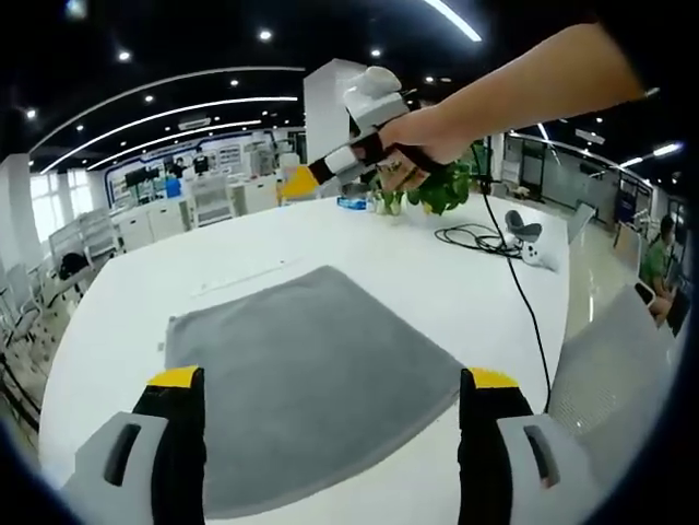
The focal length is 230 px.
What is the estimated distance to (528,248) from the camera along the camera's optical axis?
51.6 cm

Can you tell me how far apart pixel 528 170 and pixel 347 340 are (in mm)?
7283

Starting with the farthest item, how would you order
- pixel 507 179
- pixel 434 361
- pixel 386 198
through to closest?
pixel 507 179 > pixel 386 198 > pixel 434 361

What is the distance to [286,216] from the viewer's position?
95.7 cm

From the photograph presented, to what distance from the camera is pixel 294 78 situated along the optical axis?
344.7 cm

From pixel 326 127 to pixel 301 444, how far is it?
151.84 inches

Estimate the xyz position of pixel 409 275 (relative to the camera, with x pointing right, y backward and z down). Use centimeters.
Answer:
(14.3, -48.9, 2.0)

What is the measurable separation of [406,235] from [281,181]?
2.34 metres

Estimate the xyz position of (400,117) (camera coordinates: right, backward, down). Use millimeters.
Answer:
(68, -229, -176)

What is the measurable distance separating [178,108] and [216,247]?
17.152ft

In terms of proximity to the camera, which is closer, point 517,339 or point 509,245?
point 517,339

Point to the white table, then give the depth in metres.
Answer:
(460, 273), 0.483 metres

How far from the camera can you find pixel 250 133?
5.59m

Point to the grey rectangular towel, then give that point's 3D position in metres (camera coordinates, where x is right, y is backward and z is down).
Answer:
(301, 383), at (-0.051, -0.254, 0.144)

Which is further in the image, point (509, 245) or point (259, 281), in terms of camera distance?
point (509, 245)

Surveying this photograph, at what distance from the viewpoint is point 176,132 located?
14.247ft

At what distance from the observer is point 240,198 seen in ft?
8.13

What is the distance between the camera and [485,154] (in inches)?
57.93

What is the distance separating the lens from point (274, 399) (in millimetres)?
230
